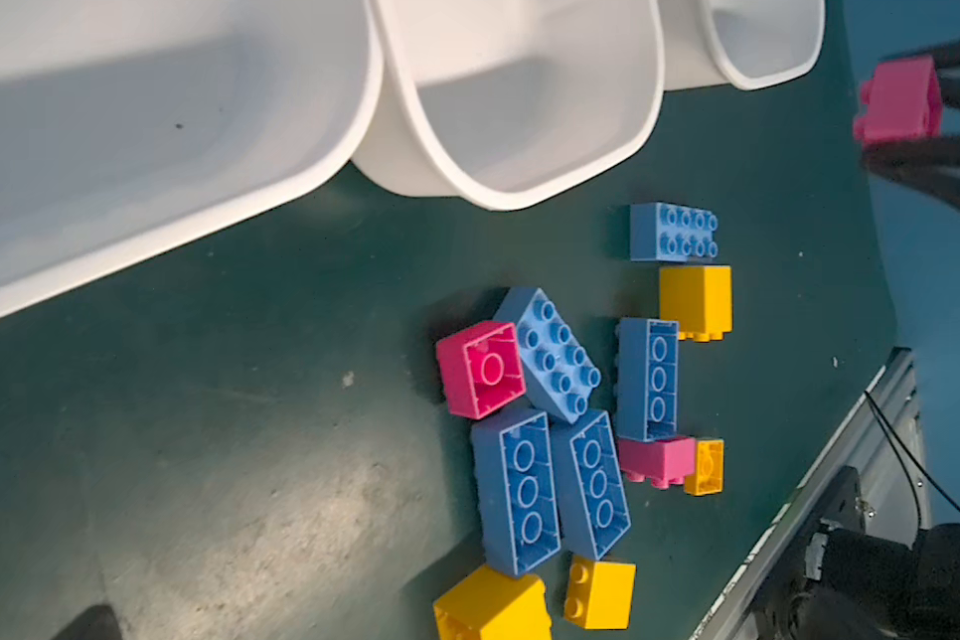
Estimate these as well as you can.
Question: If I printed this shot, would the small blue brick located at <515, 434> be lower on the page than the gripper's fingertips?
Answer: no

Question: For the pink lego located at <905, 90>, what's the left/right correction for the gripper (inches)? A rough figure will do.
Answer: right 7 inches

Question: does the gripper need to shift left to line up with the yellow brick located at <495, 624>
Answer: no

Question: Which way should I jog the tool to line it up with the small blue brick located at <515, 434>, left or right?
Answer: right

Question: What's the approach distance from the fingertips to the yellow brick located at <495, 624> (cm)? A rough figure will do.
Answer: 12 centimeters

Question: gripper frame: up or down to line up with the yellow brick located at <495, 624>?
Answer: down

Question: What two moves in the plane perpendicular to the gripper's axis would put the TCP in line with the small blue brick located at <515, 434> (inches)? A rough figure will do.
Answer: right 1 inch, down 5 inches

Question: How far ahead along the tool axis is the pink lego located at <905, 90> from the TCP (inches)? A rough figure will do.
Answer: 8 inches

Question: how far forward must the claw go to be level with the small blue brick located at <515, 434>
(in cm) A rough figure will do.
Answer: 18 centimeters

